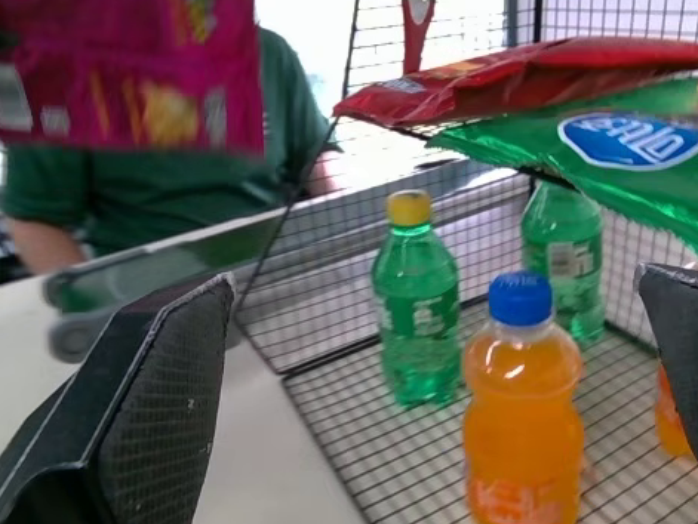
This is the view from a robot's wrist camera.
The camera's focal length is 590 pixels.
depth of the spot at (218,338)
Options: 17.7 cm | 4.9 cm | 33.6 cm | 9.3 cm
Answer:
9.3 cm
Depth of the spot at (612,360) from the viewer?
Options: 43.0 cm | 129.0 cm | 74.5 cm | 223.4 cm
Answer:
43.0 cm
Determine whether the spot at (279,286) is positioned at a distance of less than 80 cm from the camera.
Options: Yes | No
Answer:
Yes
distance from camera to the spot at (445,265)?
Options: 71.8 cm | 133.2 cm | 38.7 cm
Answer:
38.7 cm
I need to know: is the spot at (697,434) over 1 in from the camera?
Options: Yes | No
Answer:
Yes
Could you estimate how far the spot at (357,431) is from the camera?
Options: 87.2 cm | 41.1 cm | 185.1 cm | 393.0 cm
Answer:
41.1 cm
